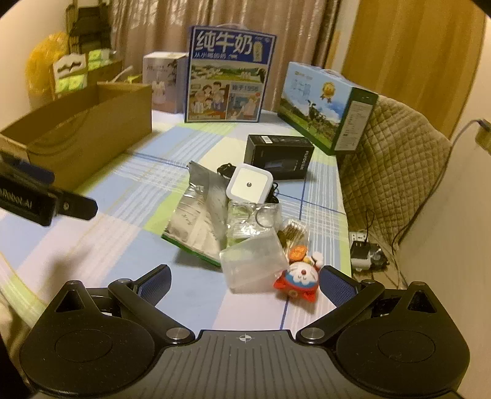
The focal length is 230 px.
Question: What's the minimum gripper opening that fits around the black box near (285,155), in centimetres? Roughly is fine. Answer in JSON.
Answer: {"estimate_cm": 9}

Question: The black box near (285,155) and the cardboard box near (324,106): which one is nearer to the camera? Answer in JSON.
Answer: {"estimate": "black box"}

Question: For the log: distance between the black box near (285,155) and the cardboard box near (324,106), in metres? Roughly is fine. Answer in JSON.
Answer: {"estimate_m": 0.25}

